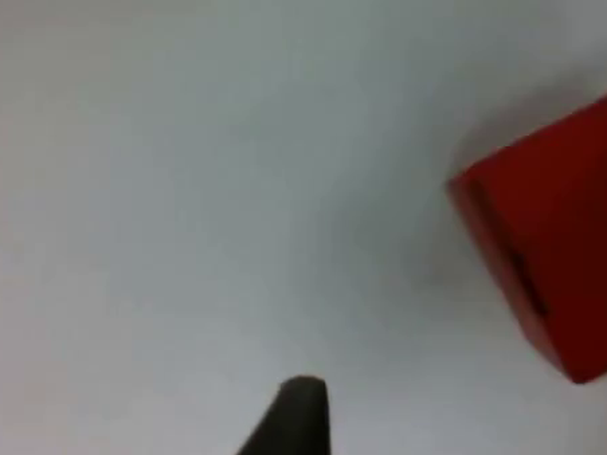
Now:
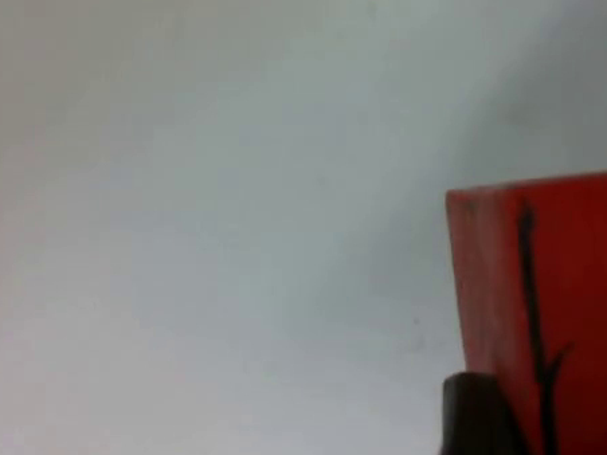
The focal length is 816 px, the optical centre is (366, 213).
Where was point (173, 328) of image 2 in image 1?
[136, 281]
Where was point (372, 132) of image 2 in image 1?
[356, 49]
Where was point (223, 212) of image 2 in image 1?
[187, 148]
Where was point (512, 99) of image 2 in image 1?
[518, 6]
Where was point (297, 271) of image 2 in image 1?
[274, 213]
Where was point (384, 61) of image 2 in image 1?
out of view
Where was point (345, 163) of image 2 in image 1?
[326, 86]
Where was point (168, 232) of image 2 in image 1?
[125, 172]
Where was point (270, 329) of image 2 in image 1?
[246, 280]
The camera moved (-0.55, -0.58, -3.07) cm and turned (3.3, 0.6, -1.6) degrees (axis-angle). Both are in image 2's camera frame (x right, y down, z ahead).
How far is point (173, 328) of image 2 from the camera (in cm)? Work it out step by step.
Match in image 1: (136, 281)
Lens distortion: small
Without the rotation = (136, 281) rotated by (-3.3, -0.6, 1.6) degrees = (123, 322)
Disparity in x = 123 - 173 = -50 px
Pixels from centre = 123 - 366 = -243 px
Depth = (focal length * move right - pixels from centre * move ahead) / disparity = (816 * (-0.55) - (-243) * (-3.07)) / (-50) = (-448.8 - 746.01) / (-50) = -1194.81 / (-50) = 23.9 cm
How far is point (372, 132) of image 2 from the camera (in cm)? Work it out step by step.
Match in image 1: (356, 49)
Lens distortion: small
Without the rotation = (356, 49) rotated by (-3.3, -0.6, 1.6) degrees = (351, 97)
Disparity in y = 97 - 132 = -35 px
Pixels from centre = 97 - 213 = -116 px
Depth = (focal length * move down - pixels from centre * move ahead) / disparity = (816 * (-0.58) - (-116) * (-3.07)) / (-35) = (-473.28 - 356.12) / (-35) = -829.4 / (-35) = 23.7 cm
